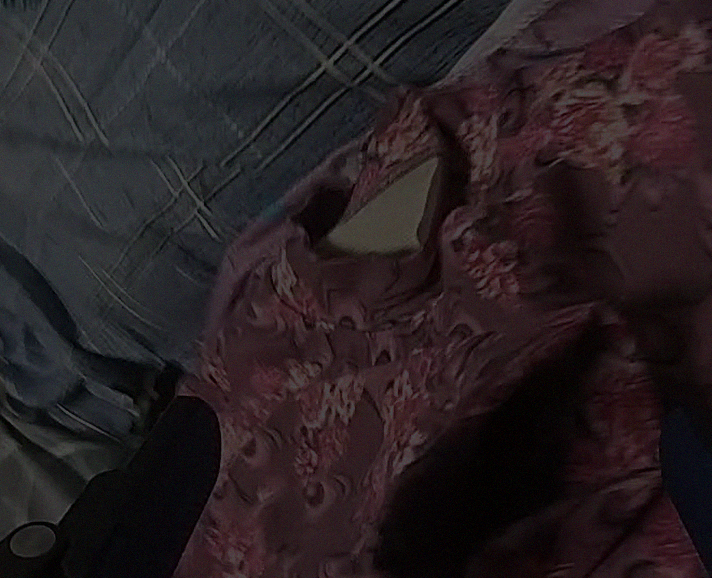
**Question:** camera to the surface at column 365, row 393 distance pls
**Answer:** Approx. 10.0 inches.

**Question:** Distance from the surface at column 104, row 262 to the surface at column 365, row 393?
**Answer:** Approx. 11.5 inches.

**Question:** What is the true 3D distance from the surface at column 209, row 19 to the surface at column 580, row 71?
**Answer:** Approx. 7.4 inches.

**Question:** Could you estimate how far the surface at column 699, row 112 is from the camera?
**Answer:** Approx. 6.2 inches.

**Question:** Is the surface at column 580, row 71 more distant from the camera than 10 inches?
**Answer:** Nope.

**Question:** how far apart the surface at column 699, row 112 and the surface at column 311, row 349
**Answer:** Approx. 8.0 inches.

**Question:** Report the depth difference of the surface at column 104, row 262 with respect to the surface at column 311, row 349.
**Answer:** Approx. 6.2 inches.

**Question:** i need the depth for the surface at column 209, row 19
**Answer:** Approx. 12.2 inches.

